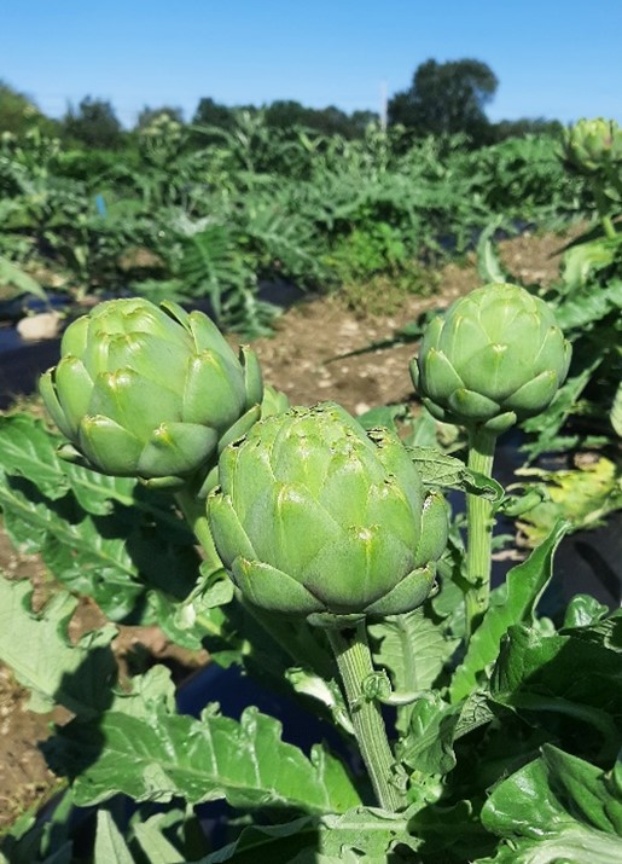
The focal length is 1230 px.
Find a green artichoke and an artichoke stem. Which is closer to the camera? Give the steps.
Green artichoke: at (326, 519), depth ≈ 47.6 cm
Artichoke stem: at (480, 531), depth ≈ 64.6 cm
Compare the depths: 47.6 < 64.6
Answer: green artichoke
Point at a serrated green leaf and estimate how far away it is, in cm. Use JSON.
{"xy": [197, 761], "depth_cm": 65.4}
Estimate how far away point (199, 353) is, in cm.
57.3
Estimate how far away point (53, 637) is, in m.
0.690
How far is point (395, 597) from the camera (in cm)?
49.3
